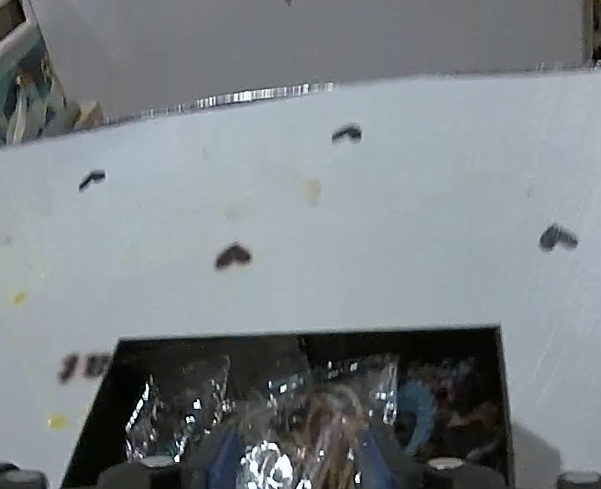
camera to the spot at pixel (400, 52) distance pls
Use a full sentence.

The distance from the camera to the spot at pixel (400, 52) is 1206 millimetres.

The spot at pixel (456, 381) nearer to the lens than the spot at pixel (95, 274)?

yes

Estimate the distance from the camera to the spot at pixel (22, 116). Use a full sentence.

The camera sees the spot at pixel (22, 116) at a depth of 1199 millimetres.

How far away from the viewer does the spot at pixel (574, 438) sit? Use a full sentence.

The z-distance from the camera to the spot at pixel (574, 438) is 291 millimetres.

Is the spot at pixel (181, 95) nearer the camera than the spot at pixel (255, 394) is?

no

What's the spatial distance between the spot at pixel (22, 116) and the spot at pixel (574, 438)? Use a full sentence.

The vector from the spot at pixel (22, 116) to the spot at pixel (574, 438) has a length of 1222 millimetres.

